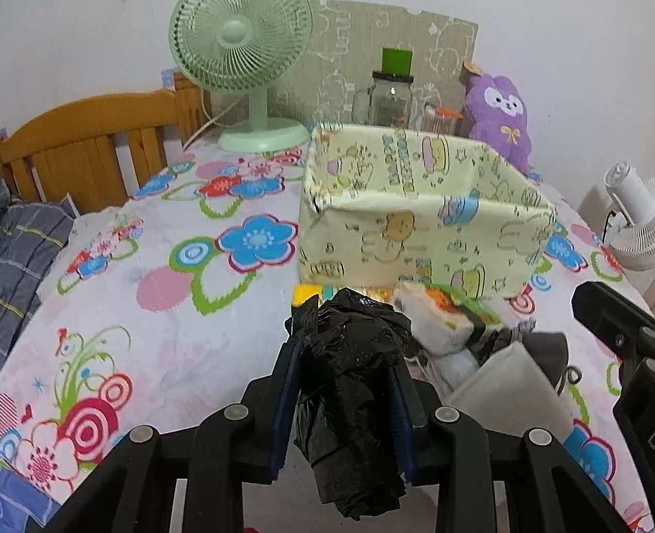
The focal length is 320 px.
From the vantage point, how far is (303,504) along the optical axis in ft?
0.45

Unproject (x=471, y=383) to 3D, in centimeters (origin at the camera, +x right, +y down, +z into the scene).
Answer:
(7.3, 5.9, 14.3)

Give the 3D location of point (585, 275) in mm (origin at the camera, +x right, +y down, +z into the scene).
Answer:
(311, 10, 292)

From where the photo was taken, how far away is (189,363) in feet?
0.67

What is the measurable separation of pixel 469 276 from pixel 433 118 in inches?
16.89

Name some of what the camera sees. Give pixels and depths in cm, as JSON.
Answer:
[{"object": "grey sock", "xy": [549, 348], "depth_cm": 16.1}, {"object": "crumpled black plastic bag", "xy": [353, 395], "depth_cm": 9.4}, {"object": "white mask", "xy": [505, 390], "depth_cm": 13.5}, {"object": "wooden headboard", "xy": [91, 152], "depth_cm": 64.2}, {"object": "tissue packet", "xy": [443, 317], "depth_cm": 17.5}]

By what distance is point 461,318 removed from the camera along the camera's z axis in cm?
17.8

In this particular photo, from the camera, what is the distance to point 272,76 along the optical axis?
16.38 inches

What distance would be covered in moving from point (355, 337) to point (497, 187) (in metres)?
0.25

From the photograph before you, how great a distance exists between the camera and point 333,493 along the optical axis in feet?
0.27

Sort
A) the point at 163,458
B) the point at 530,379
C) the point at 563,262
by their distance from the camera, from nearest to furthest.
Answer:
the point at 163,458 → the point at 530,379 → the point at 563,262

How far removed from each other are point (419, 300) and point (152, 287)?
22.5 cm

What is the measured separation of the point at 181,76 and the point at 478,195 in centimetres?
62.0

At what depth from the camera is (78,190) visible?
71.3cm

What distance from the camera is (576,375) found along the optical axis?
192 millimetres

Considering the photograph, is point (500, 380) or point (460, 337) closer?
point (500, 380)

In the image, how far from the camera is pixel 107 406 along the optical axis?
0.547ft

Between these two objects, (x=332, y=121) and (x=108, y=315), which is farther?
(x=332, y=121)
